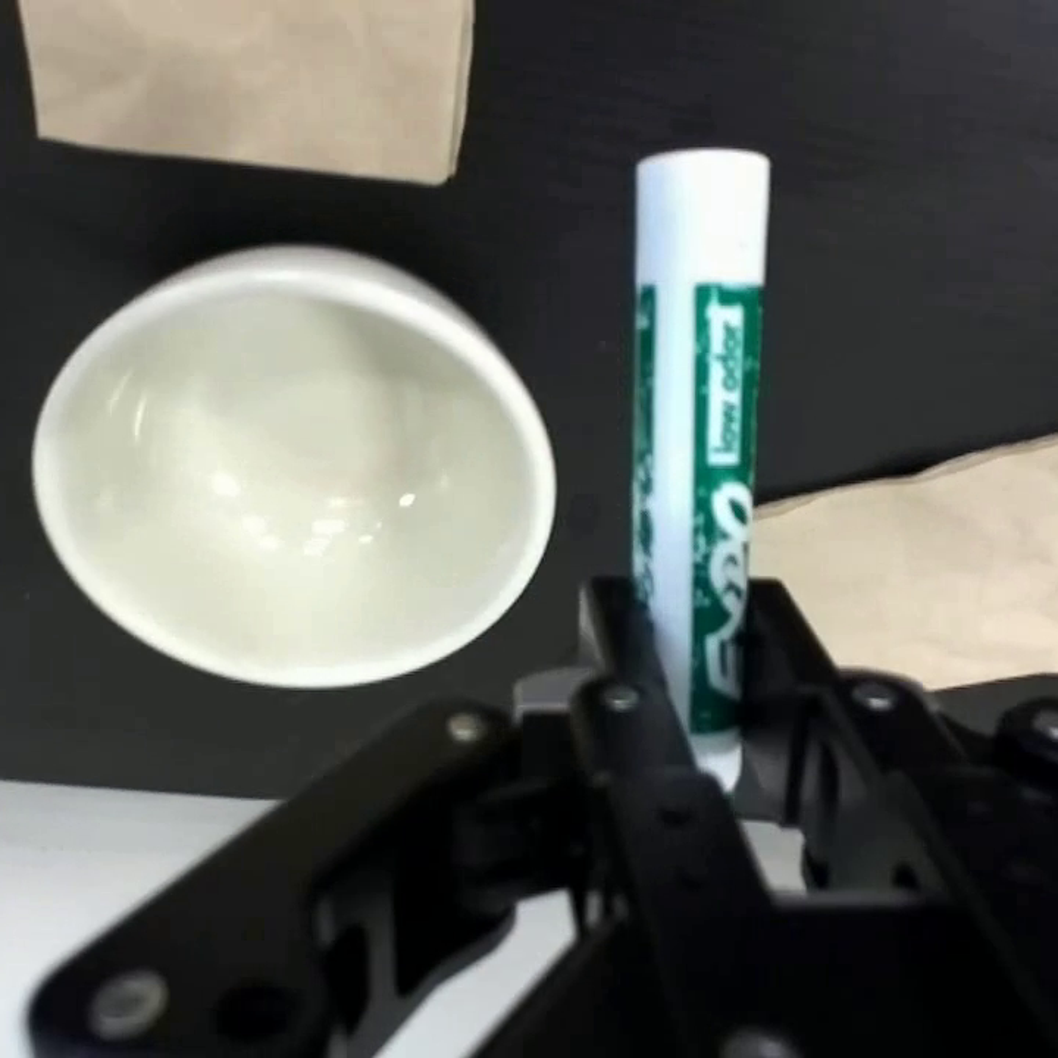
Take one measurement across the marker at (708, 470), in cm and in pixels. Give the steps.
Physical size ≈ 1.7 cm
Opposite edges: (632, 470), (753, 471)
Size in pixels = √((753 − 632)² + (471 − 470)²) = 121 px
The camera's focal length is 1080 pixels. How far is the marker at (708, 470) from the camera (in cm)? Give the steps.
Distance from the camera = focal length × physical size ÷ size in pixels = 1080 × 1.7 ÷ 121 = 15.2 cm
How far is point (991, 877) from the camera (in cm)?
9.0
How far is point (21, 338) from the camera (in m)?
0.305
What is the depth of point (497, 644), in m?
0.388
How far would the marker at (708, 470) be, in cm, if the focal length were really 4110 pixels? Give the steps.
Distance from the camera = focal length × physical size ÷ size in pixels = 4110 × 1.7 ÷ 121 = 57.7 cm
